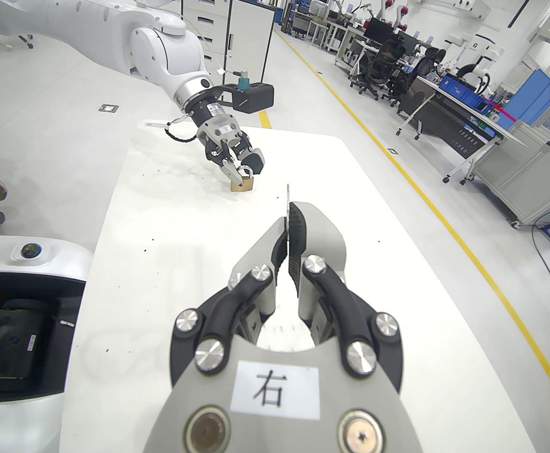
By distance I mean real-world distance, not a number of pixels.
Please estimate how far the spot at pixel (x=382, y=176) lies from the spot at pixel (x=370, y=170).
0.14 m
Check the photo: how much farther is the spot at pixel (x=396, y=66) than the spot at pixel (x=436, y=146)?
0.89 m
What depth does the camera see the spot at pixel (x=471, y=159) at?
2.40 m
